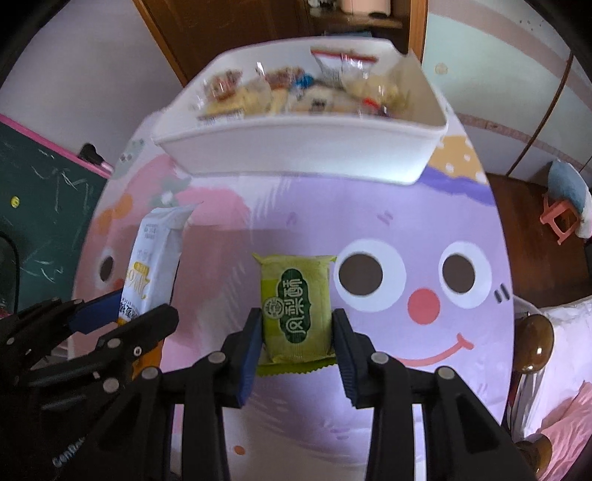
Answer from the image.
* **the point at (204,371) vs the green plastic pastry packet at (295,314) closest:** The point at (204,371)
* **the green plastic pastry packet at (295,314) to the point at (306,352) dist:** 21 millimeters
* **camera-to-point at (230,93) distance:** 251 millimeters
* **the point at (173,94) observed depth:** 1108 millimeters
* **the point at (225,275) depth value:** 220 millimeters
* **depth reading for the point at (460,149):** 232 millimeters
